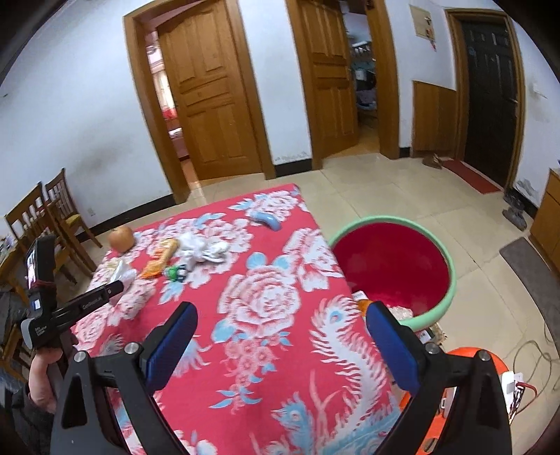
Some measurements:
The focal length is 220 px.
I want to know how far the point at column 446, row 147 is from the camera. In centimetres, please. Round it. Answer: ~181 centimetres
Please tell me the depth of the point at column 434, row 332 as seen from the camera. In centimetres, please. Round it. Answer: ~41 centimetres
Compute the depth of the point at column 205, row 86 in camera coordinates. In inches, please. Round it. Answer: ~60 inches
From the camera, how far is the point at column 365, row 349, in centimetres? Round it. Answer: ~20 centimetres
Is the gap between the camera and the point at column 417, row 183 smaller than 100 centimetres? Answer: No
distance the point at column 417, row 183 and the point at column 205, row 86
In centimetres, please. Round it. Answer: ~208 centimetres
